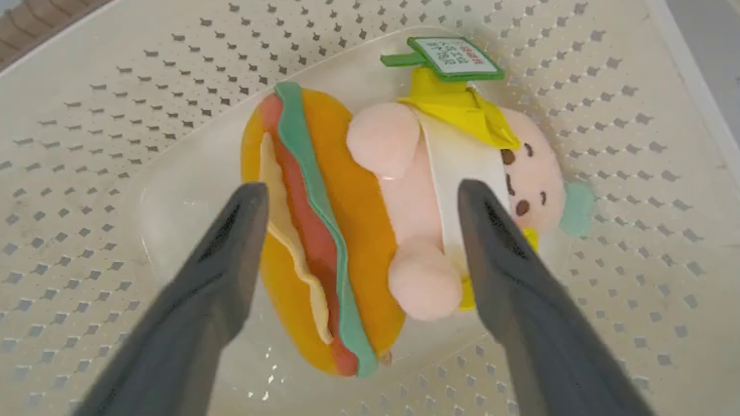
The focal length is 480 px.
### With the cream basket seen at (x=48, y=6) as zero, what's the depth of the plush laundry seen at (x=341, y=220)?
Just about 70 mm.

### So how far is the cream basket seen at (x=48, y=6) from the plush laundry seen at (x=341, y=220)?
That's roughly 133 mm.

### Pixel (x=107, y=18) vs pixel (x=236, y=87): is the first one farther from the camera?
No

### I'm wondering how far pixel (x=138, y=91) is from pixel (x=107, y=18).
Roughly 59 mm in a straight line.

### depth from camera for pixel (x=692, y=283)
Close to 185 mm.

### Please determine whether pixel (x=245, y=108) is closer to the camera than pixel (x=464, y=410).
No

